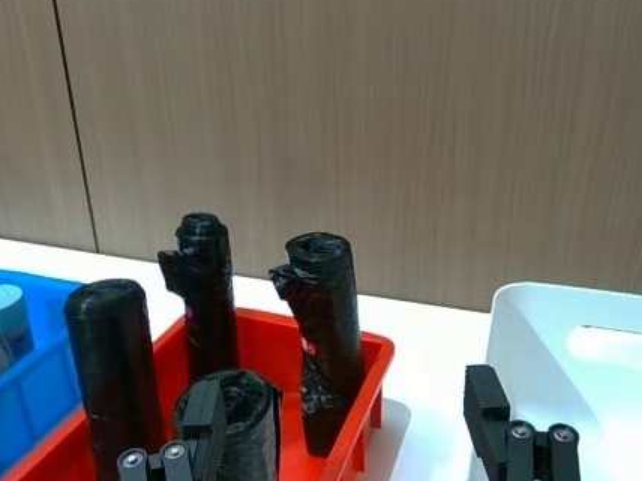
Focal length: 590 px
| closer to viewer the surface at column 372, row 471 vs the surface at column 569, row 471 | The surface at column 569, row 471. |
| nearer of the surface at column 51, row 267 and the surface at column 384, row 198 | The surface at column 384, row 198. |
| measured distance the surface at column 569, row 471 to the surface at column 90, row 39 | 66.2 centimeters. |
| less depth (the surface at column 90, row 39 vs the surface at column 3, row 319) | The surface at column 3, row 319. |
